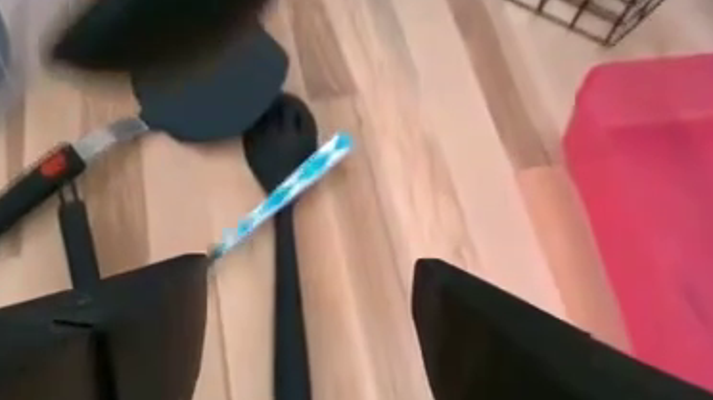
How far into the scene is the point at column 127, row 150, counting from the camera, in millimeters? 445 mm
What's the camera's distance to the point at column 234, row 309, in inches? 15.9 in
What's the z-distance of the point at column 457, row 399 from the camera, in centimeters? 9.3 cm
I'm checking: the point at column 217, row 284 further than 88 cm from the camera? no
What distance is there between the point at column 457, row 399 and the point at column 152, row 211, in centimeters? 37.0 cm
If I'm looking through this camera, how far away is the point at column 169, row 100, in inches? 17.9 in
